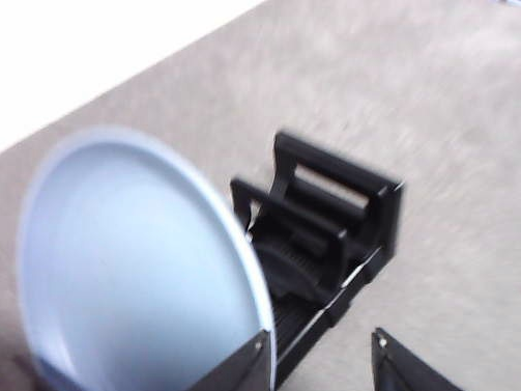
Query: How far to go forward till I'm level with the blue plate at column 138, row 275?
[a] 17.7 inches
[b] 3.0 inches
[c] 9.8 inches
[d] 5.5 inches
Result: d
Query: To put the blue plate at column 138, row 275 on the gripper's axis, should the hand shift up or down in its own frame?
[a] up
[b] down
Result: b
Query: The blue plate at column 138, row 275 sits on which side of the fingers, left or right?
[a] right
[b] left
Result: b
